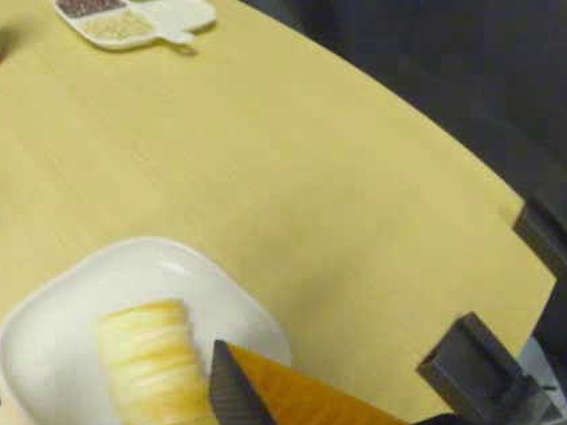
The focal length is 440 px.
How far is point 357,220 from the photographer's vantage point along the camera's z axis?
31.7cm

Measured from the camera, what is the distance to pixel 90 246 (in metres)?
0.239

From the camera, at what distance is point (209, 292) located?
9.60 inches

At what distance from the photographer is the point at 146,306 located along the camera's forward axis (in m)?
0.205

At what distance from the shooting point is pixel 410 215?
338 millimetres

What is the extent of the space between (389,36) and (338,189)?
514 mm

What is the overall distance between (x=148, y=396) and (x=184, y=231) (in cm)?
12.1

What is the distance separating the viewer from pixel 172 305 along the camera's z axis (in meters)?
0.213

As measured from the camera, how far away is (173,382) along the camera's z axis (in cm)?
18.5

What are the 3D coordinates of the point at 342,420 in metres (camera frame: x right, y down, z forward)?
(0.021, 0.060, 0.103)

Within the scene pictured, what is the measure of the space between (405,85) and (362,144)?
0.446 meters

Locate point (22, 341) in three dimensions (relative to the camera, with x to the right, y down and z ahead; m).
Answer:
(-0.127, 0.080, 0.188)

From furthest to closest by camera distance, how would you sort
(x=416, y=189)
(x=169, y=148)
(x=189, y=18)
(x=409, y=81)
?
(x=409, y=81) → (x=189, y=18) → (x=416, y=189) → (x=169, y=148)

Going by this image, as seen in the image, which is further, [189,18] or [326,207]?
[189,18]

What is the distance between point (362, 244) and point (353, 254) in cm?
1.3

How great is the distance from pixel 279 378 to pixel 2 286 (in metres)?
0.173

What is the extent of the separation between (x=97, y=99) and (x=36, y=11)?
0.215 meters

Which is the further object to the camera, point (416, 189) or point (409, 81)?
point (409, 81)

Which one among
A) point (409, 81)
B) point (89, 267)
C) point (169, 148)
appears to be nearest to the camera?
point (89, 267)

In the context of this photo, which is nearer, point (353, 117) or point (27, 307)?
point (27, 307)

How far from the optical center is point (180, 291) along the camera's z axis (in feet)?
0.783

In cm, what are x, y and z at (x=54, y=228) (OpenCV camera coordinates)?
(-13.6, 1.2, 23.8)

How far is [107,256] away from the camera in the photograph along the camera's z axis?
23.4 cm
